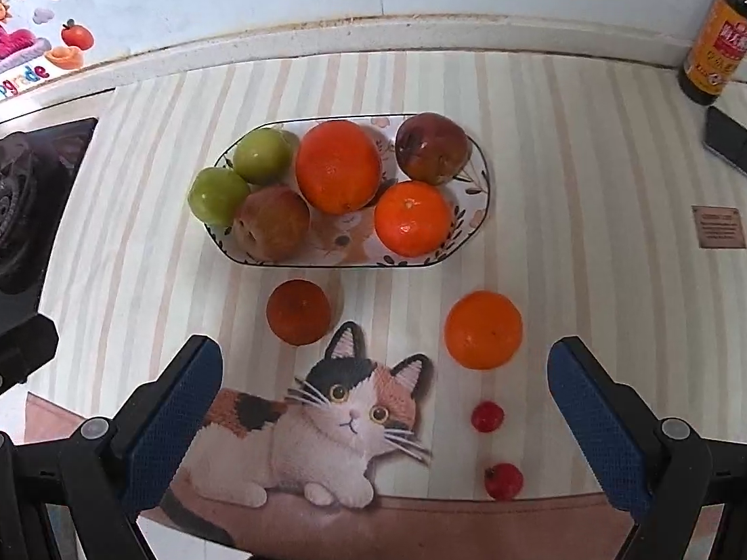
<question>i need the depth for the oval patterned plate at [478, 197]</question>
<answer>Around 36.8 centimetres.</answer>
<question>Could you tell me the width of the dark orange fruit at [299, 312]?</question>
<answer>Just about 5.5 centimetres.</answer>
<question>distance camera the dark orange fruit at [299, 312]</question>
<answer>Depth: 32.0 centimetres.</answer>
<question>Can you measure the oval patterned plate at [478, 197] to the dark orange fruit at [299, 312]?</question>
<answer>18.3 centimetres or so.</answer>
